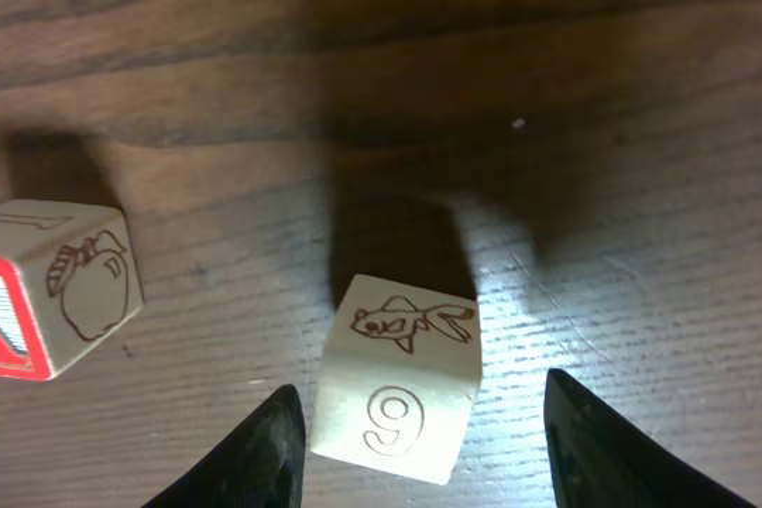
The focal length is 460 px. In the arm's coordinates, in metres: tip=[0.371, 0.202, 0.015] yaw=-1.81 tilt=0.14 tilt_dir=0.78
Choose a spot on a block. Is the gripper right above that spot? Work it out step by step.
Block: at (401, 376)
Going straight down, the gripper lands at: (409, 419)
Gap right in the image ~ -0.001 m
Gap up in the image ~ 0.010 m
Image right, in the arm's axes = (cos(yaw), sin(yaw)) = (cos(-1.81), sin(-1.81)) = (-0.237, -0.972)
Image up, in the arm's axes = (-sin(yaw), cos(yaw)) = (0.972, -0.237)
Move = gap right * image right + gap up * image up = -0.001 * (-0.237, -0.972) + 0.010 * (0.972, -0.237) = (0.010, -0.001) m
New position = tip + move = (0.371, 0.202) + (0.010, -0.001) = (0.381, 0.201) m
Length of the move = sqrt(0.010**2 + (-0.001)**2) = 0.010 m
Lined up (within 0.02 m)? 0.010 < 0.02, so yes
